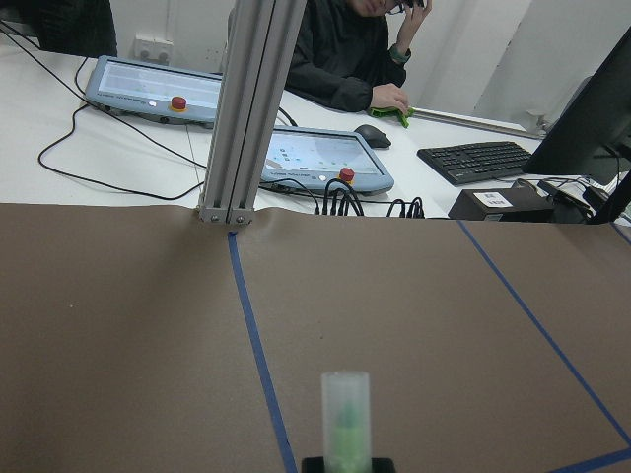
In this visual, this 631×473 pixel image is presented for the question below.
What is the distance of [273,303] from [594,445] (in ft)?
1.256

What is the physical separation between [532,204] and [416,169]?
0.894 feet

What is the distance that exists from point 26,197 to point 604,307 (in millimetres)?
894

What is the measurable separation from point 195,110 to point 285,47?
0.553 meters

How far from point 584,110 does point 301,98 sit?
2.246ft

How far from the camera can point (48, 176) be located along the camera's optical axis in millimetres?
726

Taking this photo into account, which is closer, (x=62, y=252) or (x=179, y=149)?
(x=62, y=252)

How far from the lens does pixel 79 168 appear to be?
762 mm

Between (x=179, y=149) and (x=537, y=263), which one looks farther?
(x=179, y=149)

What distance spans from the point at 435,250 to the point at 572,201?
2.089 feet

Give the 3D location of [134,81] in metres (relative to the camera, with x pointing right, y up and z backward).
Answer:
(-0.389, 0.338, -0.983)

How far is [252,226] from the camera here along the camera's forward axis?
23.87 inches

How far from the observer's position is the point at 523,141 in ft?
4.916

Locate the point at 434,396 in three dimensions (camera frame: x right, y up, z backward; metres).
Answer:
(0.125, -0.167, -0.483)

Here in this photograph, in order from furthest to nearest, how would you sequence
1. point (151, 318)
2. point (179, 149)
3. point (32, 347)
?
point (179, 149) → point (151, 318) → point (32, 347)

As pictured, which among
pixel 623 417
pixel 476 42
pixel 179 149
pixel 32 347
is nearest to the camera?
pixel 32 347

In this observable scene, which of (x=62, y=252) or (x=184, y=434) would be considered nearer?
(x=184, y=434)

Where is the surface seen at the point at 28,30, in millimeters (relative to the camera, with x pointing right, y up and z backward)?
(-746, 542, -1179)

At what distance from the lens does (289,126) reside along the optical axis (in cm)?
102.7

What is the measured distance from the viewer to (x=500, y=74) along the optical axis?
7.174 feet

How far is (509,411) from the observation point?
0.497 m

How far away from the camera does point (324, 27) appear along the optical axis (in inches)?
51.83

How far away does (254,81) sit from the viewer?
0.474m
